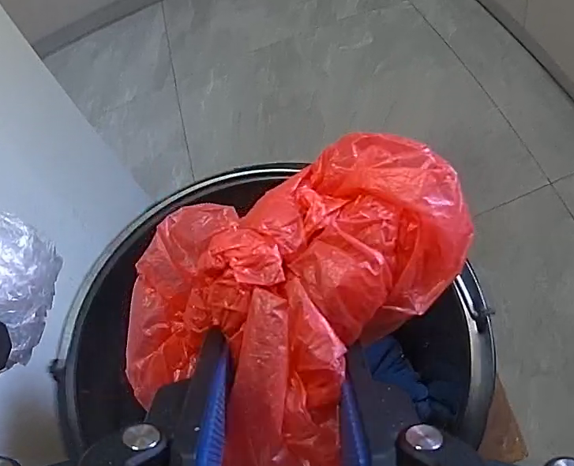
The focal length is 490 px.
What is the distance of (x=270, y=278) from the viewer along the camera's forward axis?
0.103 metres

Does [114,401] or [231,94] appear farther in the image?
[231,94]

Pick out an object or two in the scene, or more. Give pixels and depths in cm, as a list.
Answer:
- red bag (304,261): 10.5 cm

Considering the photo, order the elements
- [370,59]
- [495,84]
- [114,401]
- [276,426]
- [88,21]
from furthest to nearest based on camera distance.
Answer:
1. [88,21]
2. [370,59]
3. [495,84]
4. [114,401]
5. [276,426]

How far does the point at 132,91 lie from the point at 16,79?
3.085 ft

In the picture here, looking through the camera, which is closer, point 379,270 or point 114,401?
point 379,270

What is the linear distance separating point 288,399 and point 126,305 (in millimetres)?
233

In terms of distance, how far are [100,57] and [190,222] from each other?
1721mm

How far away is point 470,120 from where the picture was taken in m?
1.096

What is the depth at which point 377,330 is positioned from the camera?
0.112 m

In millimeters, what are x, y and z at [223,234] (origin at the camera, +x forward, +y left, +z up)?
(113, 15, 0)

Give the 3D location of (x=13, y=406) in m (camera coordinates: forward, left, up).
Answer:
(0.354, 0.236, -0.153)

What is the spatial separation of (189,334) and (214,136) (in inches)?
46.69

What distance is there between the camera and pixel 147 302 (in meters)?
0.127

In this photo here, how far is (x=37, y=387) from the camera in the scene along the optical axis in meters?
0.398

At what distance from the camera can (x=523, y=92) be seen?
1.097 m

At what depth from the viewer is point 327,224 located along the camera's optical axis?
10.8cm

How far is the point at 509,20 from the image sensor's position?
3.752 feet
